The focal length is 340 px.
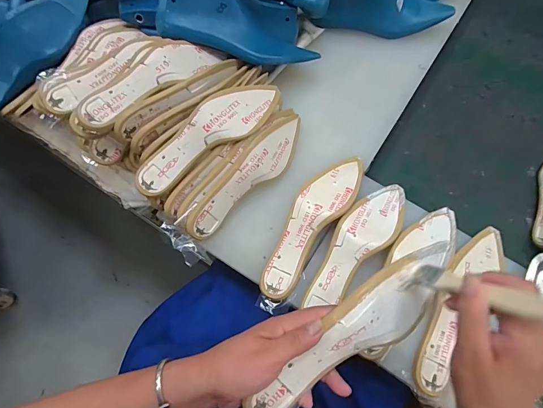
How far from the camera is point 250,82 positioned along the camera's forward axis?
0.569m

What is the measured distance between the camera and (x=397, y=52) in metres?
0.695

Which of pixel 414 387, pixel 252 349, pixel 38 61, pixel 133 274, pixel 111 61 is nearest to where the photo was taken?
pixel 252 349

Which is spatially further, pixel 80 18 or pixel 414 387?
pixel 80 18

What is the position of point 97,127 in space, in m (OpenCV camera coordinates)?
(-0.236, -0.104, 0.466)

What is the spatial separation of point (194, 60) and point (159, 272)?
3.361ft

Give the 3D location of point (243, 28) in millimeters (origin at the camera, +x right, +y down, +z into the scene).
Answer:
(-44, -284, 555)

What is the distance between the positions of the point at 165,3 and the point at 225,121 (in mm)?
210

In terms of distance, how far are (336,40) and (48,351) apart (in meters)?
1.669

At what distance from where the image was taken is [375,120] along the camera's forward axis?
2.081 feet

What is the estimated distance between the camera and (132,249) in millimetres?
1338

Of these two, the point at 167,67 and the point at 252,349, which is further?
the point at 167,67

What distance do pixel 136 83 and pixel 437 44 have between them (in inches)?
23.33

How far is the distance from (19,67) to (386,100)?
64.1 cm

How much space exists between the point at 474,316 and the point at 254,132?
37.5 centimetres

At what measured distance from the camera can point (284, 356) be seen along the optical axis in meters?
0.303

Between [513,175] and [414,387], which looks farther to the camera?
[513,175]

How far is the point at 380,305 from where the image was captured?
0.331 metres

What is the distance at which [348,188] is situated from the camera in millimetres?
539

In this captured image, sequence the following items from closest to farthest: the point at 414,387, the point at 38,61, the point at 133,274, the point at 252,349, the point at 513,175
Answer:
the point at 252,349 → the point at 414,387 → the point at 38,61 → the point at 513,175 → the point at 133,274

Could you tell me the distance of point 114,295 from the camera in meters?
1.327

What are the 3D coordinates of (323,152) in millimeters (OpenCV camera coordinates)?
(91, -90, 595)

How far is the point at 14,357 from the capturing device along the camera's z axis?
143.3 cm
